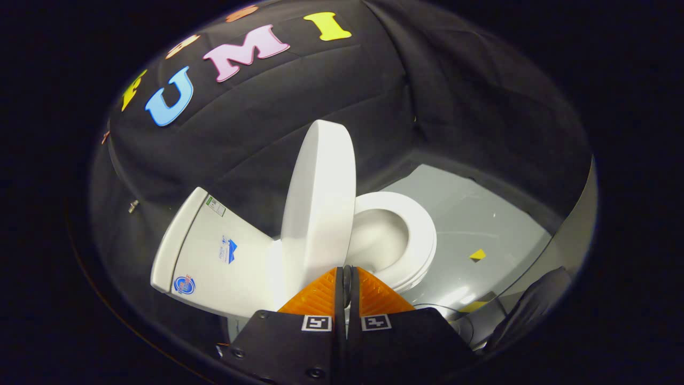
Q: Compute the depth of the tank seen at <214, 251> in camera coordinates. I need it in cm. Number only.
A: 28.7
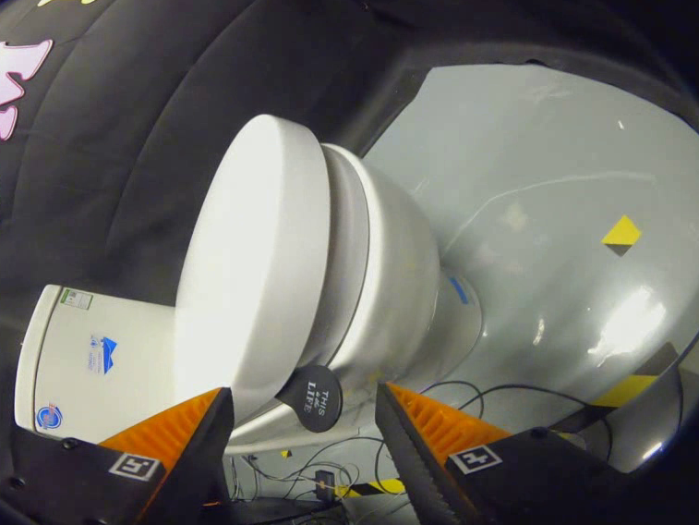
Q: Compute the depth of the black cloth wall seen at <121, 155> in camera coordinates. I need it in cm. Number only.
A: 56.6
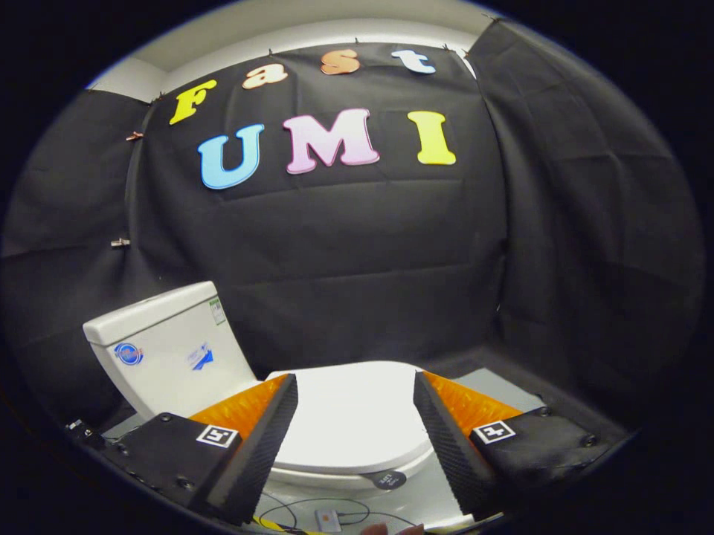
Q: Compute the depth of pixel <195, 368> in camera coordinates. I need it in cm. Number only.
A: 35.9
